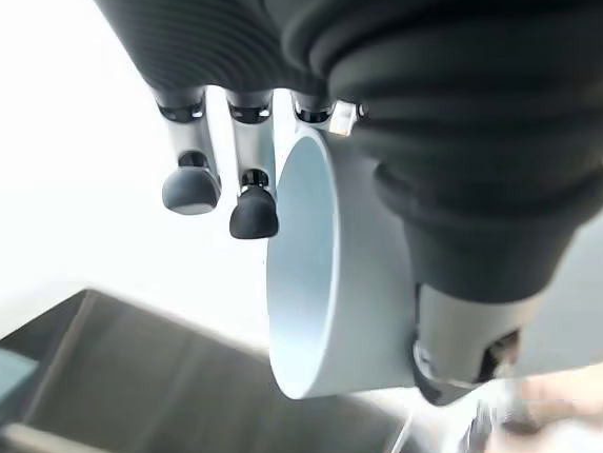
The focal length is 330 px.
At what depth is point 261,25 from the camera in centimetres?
7.8

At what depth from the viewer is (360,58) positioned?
0.178 ft

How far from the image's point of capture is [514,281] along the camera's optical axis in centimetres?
6.0

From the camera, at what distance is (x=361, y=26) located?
5.0cm

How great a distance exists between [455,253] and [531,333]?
2.55 inches

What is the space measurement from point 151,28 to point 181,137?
4.9 centimetres

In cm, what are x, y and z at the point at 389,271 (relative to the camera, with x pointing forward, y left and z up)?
(9.1, -2.5, -1.3)

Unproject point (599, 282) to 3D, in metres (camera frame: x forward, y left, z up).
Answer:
(0.100, -0.093, -0.018)

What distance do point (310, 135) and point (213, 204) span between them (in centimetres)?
4.6

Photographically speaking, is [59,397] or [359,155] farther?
[59,397]

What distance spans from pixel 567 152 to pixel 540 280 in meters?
0.03

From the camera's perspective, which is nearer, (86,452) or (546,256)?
(546,256)

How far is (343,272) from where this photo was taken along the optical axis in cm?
8.8

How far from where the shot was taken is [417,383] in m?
0.10

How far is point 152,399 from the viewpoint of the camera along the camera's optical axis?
276 mm

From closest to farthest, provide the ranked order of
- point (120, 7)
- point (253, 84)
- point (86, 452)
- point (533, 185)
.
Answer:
point (533, 185) < point (120, 7) < point (253, 84) < point (86, 452)

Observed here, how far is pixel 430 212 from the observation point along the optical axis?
0.189 feet
